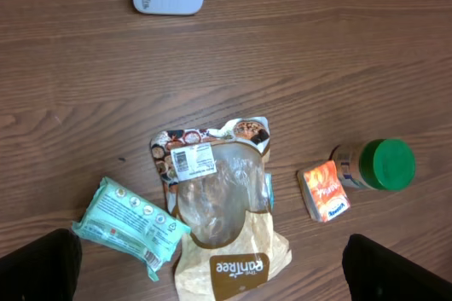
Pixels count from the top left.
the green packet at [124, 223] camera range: 32.0 centimeters.
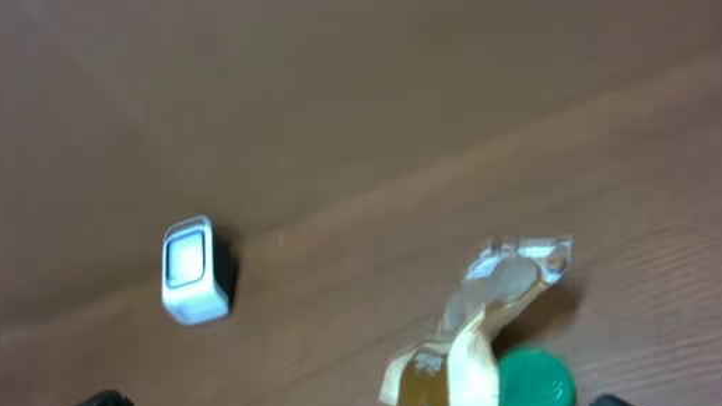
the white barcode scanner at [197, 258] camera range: 66.3 centimeters.
